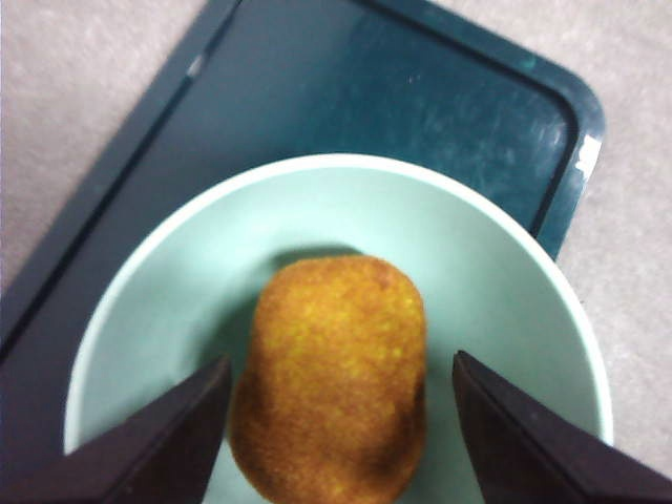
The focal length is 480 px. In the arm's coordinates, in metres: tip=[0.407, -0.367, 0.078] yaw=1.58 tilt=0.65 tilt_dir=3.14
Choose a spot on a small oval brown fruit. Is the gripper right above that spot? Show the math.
Small oval brown fruit: pixel (330, 378)
Where the gripper would land: (347, 367)
Gap right in the image ≈ -0.004 m
Gap up in the image ≈ -0.003 m
Image right, in the arm's axes = (cos(yaw), sin(yaw)) = (cos(1.58), sin(1.58)) = (-0.009, 1.000)
Image up, in the arm's axes = (-sin(yaw), cos(yaw)) = (-1.000, -0.009)
Move = gap right × image right + gap up × image up = -0.004 × (-0.009, 1.000) + (-0.003) × (-1.000, -0.009) = (0.003, -0.004) m
New position = tip + move = (0.407, -0.367) + (0.003, -0.004) = (0.410, -0.371) m
Distance to move = √(0.003² + (-0.004)²) = 0.005 m
Lined up (within 0.02 m)? 0.005 < 0.02, so yes
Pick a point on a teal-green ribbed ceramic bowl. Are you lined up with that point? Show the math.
Teal-green ribbed ceramic bowl: pixel (503, 274)
Where the gripper would land: (347, 367)
Gap right in the image ≈ 0.042 m
Gap up in the image ≈ 0.024 m
Image right, in the arm's axes = (cos(yaw), sin(yaw)) = (cos(1.58), sin(1.58)) = (-0.009, 1.000)
Image up, in the arm's axes = (-sin(yaw), cos(yaw)) = (-1.000, -0.009)
Move = gap right × image right + gap up × image up = 0.042 × (-0.009, 1.000) + 0.024 × (-1.000, -0.009) = (-0.024, 0.042) m
New position = tip + move = (0.407, -0.367) + (-0.024, 0.042) = (0.383, -0.325) m
Distance to move = √((-0.024)² + 0.042²) = 0.048 m
Lined up (within 0.02 m)? 0.048 ≥ 0.02, so no
